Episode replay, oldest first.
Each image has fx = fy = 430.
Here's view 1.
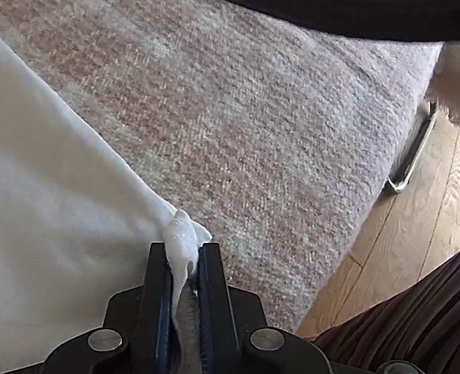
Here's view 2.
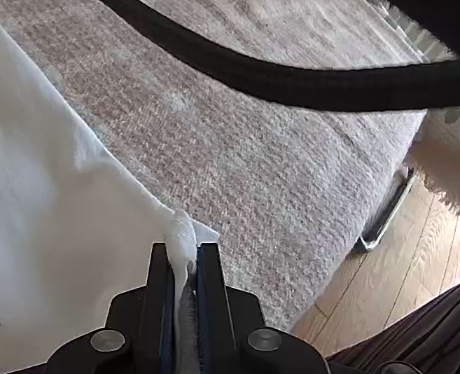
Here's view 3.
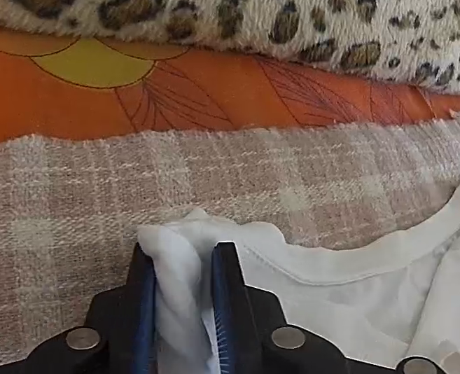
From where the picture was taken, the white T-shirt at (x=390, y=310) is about 15 cm away.
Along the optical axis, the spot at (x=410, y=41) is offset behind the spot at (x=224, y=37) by 5 cm.
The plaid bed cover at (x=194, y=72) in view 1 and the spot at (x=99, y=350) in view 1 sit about 14 cm from each other.
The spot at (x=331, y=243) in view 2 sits 22 cm from the camera.
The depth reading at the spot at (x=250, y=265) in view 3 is 14 cm.
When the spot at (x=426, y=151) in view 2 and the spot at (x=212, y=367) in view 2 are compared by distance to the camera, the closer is the spot at (x=212, y=367) in view 2.
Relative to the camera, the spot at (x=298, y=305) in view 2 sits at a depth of 18 cm.
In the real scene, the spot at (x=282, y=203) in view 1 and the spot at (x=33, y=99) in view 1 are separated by 10 cm, point to point.
